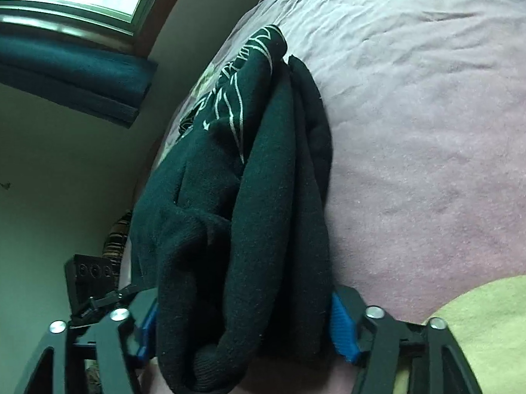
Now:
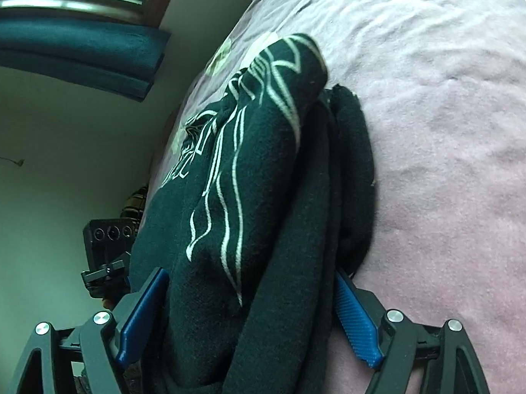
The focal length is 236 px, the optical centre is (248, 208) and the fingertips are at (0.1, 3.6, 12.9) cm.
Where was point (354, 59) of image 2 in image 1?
[307, 51]
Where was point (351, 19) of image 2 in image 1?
[306, 28]
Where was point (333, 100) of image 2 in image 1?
[290, 62]
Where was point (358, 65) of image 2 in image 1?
[310, 54]
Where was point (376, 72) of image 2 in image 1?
[322, 54]
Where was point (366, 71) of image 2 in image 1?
[315, 56]
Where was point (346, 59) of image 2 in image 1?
[302, 52]
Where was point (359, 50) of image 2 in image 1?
[310, 45]
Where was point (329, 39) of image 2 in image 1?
[292, 45]
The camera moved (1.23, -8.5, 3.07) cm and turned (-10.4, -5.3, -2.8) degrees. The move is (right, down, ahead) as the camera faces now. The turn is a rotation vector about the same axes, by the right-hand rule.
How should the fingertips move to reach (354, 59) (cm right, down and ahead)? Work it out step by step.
Same point in image 1: (307, 51)
Lens distortion: too large to triangulate
Estimated depth ≈ 12.7 cm
Right of the camera ≈ 7.3 cm
Down from the camera ≈ -10.3 cm
From the fingertips = (right, down, depth) − fingertips = (7.3, -10.3, 12.7) − (0.1, 3.6, 12.9) = (7.2, -13.9, -0.2) cm
Between the fingers? no
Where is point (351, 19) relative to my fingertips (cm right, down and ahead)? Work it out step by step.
Same point in image 1: (306, 28)
Lens distortion: too large to triangulate
Estimated depth ≈ 12.9 cm
Right of the camera ≈ 8.2 cm
Down from the camera ≈ -15.2 cm
From the fingertips = (right, down, depth) − fingertips = (8.2, -15.2, 12.9) − (0.1, 3.6, 12.9) = (8.1, -18.8, 0.0) cm
Between the fingers? no
